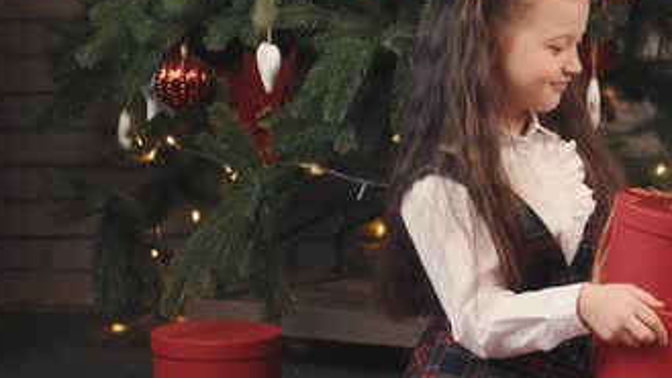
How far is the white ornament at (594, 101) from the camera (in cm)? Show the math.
Opposite edges: (594, 77), (594, 126)
True span ≈ 7.8 cm
Span in pixels = 126 − 77 = 49 px
Focal length ≈ 1700 px
Depth = focal length × true span / span in pixels = 1700 × 7.8 / 49 = 270.6 cm
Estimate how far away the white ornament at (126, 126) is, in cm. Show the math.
Opposite edges: (123, 109), (126, 150)
True span ≈ 7.5 cm
Span in pixels = √((126 − 123)² + (150 − 109)²) = 41 px
Depth = focal length × true span / span in pixels = 1700 × 7.5 / 41 = 311.0 cm
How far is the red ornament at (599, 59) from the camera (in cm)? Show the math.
Opposite edges: (578, 54), (619, 54)
True span ≈ 7.0 cm
Span in pixels = 619 − 578 = 41 px
Depth = focal length × true span / span in pixels = 1700 × 7.0 / 41 = 290.2 cm
